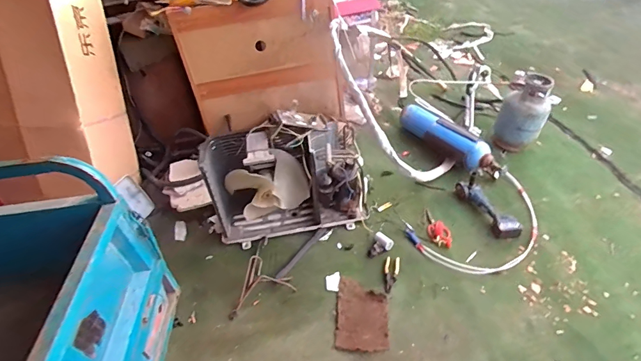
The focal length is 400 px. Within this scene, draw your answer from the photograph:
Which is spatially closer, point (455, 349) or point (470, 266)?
point (455, 349)

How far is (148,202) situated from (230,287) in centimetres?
87.0

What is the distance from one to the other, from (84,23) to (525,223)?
2.538 m

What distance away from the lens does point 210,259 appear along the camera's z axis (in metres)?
2.087

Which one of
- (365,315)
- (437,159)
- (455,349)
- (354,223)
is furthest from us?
(437,159)

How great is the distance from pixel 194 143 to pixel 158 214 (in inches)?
23.79

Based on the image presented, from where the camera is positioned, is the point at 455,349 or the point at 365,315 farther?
the point at 365,315

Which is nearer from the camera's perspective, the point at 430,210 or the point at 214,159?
the point at 214,159

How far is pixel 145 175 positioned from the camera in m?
2.706

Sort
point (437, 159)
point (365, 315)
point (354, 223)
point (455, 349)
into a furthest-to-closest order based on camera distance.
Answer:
point (437, 159), point (354, 223), point (365, 315), point (455, 349)

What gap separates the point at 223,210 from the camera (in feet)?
6.667

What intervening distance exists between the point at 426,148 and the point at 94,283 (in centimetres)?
194.4

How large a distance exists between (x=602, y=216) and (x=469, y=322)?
95.7 cm

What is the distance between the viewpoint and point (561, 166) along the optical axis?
7.672 feet

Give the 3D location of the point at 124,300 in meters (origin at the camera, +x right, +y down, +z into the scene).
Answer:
(-0.577, 0.353, 1.166)

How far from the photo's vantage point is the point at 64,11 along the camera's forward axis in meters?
2.011

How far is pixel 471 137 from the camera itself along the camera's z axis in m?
2.263

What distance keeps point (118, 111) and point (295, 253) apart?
1.541 m

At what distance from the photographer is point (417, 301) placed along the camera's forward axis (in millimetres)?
1762

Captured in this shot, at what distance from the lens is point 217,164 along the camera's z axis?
1.873 meters

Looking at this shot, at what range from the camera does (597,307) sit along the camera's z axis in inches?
66.54

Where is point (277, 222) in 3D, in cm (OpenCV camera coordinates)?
(-23.3, 23.0, 217.2)

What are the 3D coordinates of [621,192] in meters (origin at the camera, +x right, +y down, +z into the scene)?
(1.612, 0.063, 2.122)
